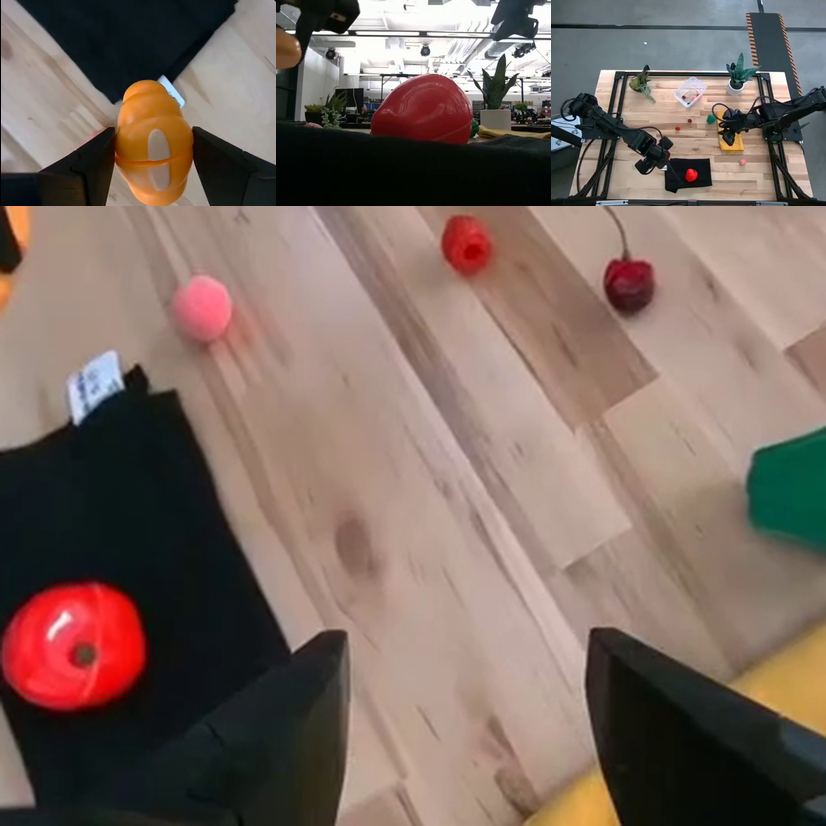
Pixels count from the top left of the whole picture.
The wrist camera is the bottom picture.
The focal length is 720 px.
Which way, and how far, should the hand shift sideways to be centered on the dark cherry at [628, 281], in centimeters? 8.2 cm right or so.
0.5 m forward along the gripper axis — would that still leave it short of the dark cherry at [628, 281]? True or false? false
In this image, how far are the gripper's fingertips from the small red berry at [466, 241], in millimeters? That's about 273 mm.
